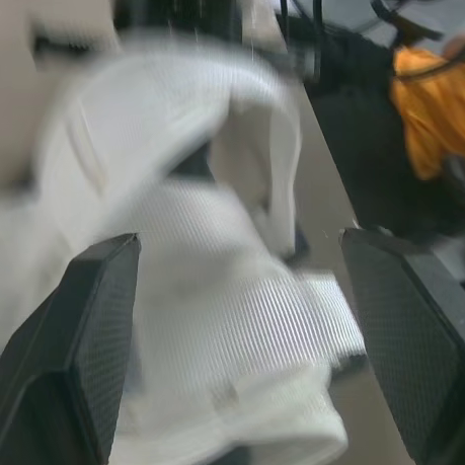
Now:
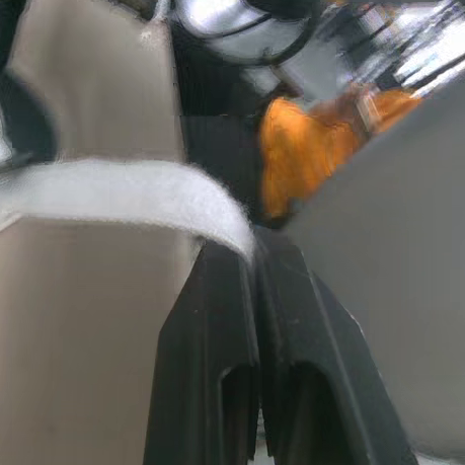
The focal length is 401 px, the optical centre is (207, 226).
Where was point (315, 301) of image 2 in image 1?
on the gripper
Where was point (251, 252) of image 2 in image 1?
moved
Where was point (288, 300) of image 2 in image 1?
on the gripper
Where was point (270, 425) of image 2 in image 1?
on the gripper
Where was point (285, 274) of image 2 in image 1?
on the gripper
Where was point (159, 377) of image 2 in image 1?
on the gripper
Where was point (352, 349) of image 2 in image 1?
on the gripper
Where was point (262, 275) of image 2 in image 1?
on the gripper
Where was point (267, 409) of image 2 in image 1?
on the gripper
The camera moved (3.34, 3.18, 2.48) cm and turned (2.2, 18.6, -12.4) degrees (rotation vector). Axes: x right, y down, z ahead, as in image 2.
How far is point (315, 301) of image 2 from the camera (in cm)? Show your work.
Match in image 1: it moves with the camera, so can't triangulate
Depth by eye ≈ 6.4 cm
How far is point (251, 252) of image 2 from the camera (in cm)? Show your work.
Match in image 1: it moved, so can't triangulate
Depth by eye ≈ 7.5 cm
